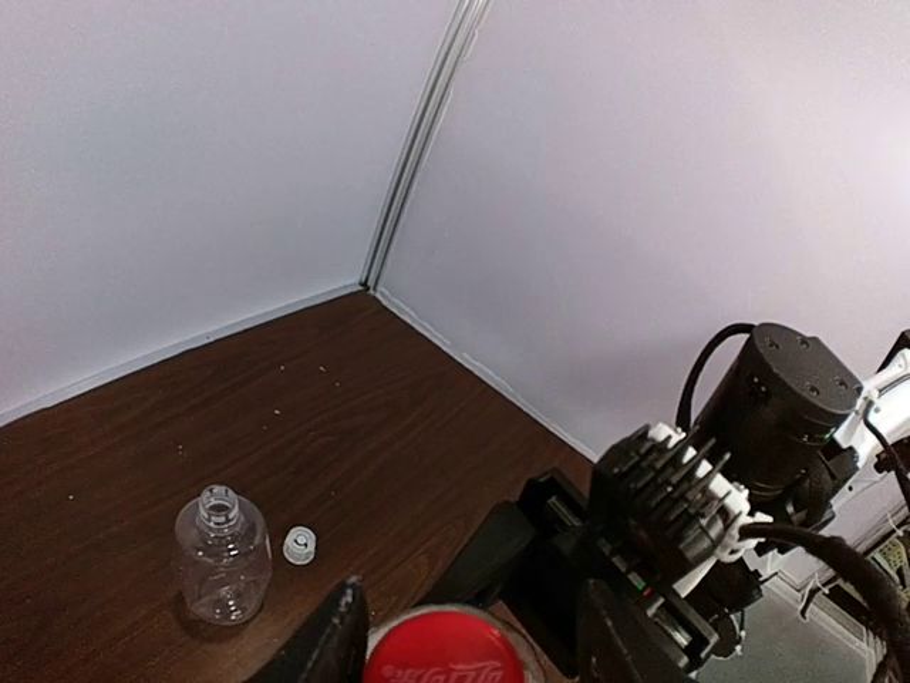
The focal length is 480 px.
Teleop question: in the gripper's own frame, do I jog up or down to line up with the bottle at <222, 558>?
down
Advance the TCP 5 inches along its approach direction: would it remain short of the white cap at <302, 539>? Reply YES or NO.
YES.
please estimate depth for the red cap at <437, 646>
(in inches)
3.0
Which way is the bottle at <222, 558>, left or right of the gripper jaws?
left
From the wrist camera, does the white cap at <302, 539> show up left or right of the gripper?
left
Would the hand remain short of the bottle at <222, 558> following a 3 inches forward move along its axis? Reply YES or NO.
YES.
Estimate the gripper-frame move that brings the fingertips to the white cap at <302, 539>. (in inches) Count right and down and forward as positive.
[-6.6, 10.1, 10.0]
